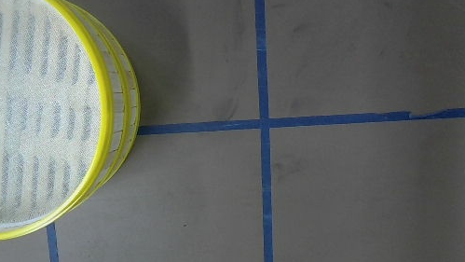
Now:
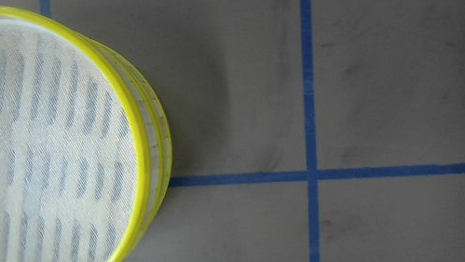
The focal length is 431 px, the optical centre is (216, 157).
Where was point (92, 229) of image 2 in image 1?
[65, 165]
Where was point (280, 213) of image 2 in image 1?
[237, 158]
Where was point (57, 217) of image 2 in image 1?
[34, 155]
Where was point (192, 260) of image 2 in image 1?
[159, 200]
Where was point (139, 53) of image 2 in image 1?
[108, 12]
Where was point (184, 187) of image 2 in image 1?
[151, 135]
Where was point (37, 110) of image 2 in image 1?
[15, 60]
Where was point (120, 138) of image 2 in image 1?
[89, 85]
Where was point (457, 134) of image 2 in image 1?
[392, 87]
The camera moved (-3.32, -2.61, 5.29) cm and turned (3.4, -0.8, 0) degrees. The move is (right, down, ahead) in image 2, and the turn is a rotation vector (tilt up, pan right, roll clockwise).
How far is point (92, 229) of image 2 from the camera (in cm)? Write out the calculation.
In image 1: (65, 165)
Lens distortion: small
Corrected for the turn = (65, 165) rotated by (-3.4, 0.8, 0) degrees = (71, 191)
Disparity in y = 191 - 229 = -38 px
Pixels from centre = 191 - 157 = 34 px
Depth = (focal length * move down - pixels from centre * move ahead) / disparity = (431 * (-2.61) - 34 * 5.29) / (-38) = (-1124.91 - 179.86) / (-38) = -1304.77 / (-38) = 34.3 cm
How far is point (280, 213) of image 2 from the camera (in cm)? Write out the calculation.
In image 1: (237, 158)
Lens distortion: small
Corrected for the turn = (237, 158) rotated by (-3.4, 0.8, 0) degrees = (243, 184)
Disparity in x = 243 - 280 = -37 px
Pixels from centre = 243 - 216 = 27 px
Depth = (focal length * move right - pixels from centre * move ahead) / disparity = (431 * (-3.32) - 27 * 5.29) / (-37) = (-1430.92 - 142.83) / (-37) = -1573.75 / (-37) = 42.5 cm
